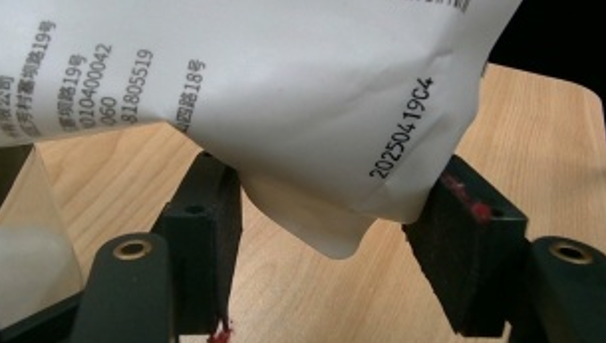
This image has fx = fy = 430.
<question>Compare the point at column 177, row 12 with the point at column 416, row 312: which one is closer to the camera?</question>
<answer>the point at column 177, row 12</answer>
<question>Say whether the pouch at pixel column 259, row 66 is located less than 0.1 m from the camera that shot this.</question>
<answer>yes</answer>
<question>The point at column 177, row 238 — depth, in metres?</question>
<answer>0.065 m</answer>
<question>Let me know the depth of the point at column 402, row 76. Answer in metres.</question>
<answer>0.061 m</answer>
